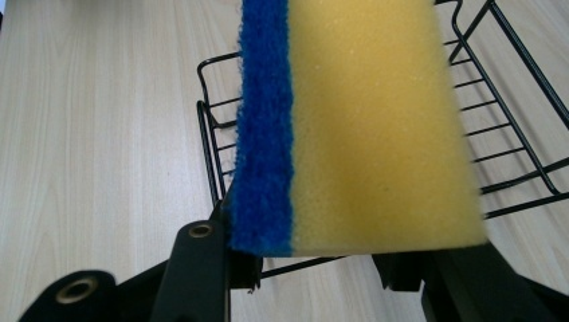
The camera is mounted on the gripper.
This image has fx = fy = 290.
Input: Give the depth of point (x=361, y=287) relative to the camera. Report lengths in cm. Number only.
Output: 19.3
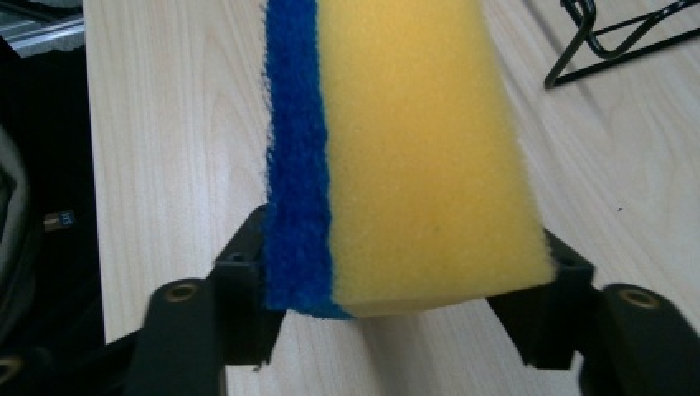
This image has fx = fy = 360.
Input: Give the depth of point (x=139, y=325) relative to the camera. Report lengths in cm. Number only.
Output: 15.0
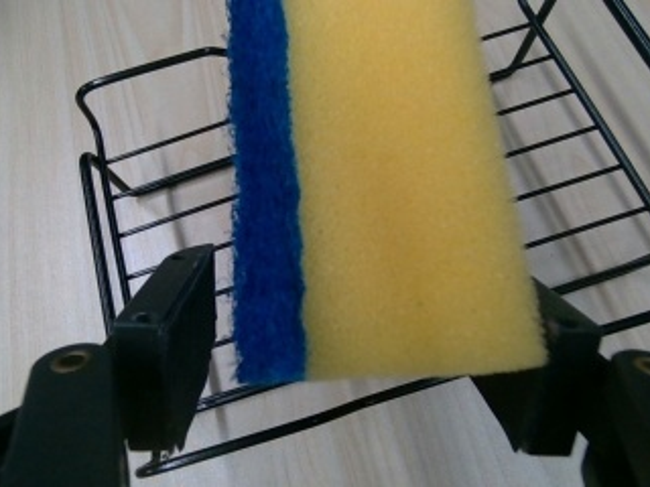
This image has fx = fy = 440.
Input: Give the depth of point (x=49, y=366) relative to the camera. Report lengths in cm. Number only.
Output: 6.2
